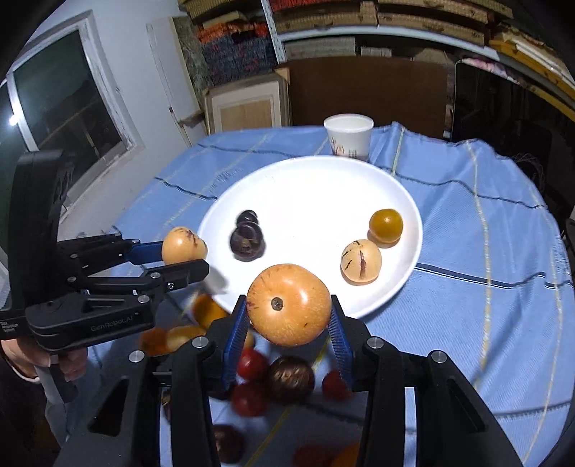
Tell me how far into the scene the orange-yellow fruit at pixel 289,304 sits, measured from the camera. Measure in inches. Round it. 4 in
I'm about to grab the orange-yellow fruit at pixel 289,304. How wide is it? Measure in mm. 41 mm
